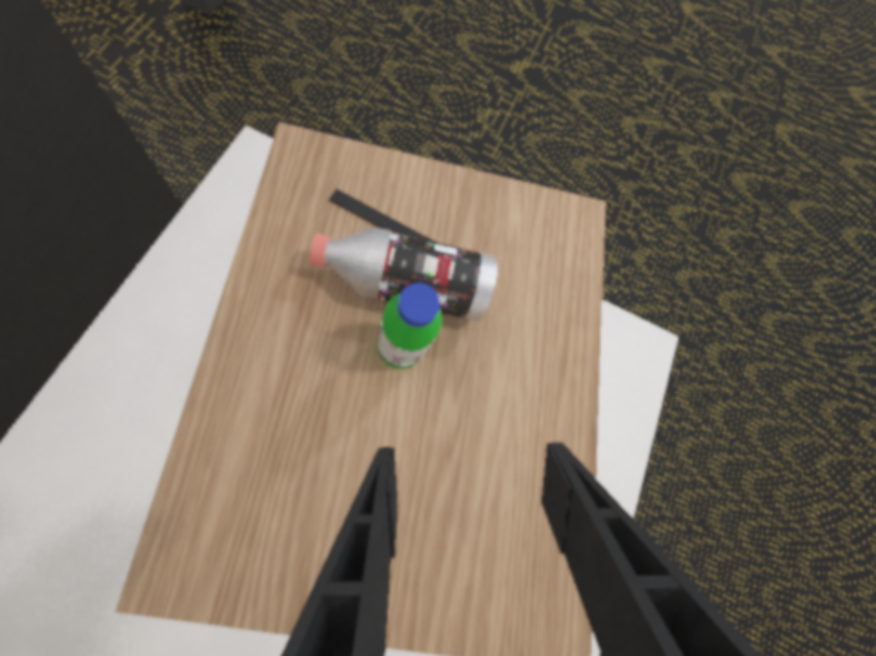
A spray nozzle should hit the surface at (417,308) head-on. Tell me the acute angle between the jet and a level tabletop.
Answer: 89°
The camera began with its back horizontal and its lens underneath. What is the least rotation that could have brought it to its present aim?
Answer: 20°
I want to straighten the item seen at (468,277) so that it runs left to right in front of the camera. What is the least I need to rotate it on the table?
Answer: 9°
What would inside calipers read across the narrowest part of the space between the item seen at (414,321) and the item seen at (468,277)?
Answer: 0.009m
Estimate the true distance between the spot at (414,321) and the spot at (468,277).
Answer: 0.105m
